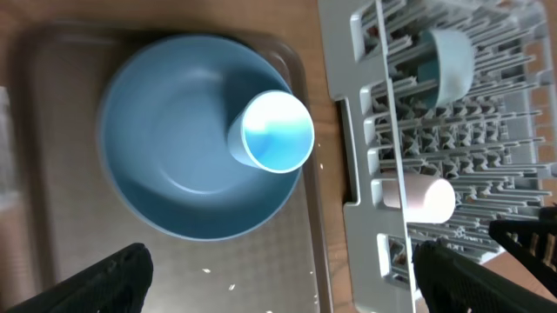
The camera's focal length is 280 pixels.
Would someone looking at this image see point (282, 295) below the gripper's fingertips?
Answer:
yes
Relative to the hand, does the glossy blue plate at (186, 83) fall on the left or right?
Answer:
left
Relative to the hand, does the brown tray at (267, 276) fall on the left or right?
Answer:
left
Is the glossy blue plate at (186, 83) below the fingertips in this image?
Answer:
no
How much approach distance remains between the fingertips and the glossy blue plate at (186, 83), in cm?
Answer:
about 24.5 centimetres
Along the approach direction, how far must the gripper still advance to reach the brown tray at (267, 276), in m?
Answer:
about 0.177 metres
